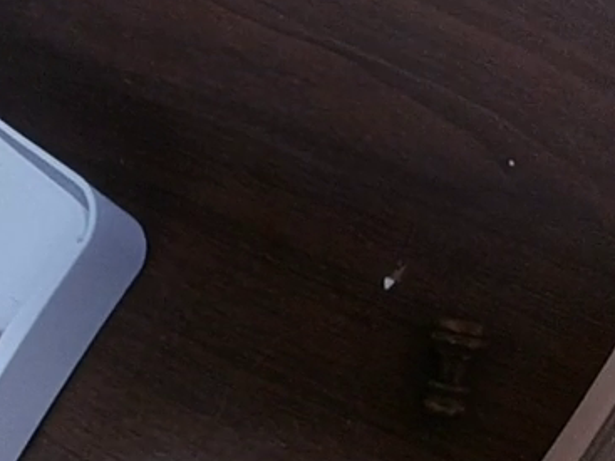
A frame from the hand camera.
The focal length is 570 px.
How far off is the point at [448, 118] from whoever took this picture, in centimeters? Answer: about 17.2 centimeters
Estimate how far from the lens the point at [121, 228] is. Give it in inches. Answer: about 5.6 inches
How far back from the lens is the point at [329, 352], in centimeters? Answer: about 15.7 centimeters
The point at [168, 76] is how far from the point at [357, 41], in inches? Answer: about 2.5 inches
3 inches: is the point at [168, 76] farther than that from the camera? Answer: yes
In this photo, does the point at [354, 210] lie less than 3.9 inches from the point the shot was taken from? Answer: no
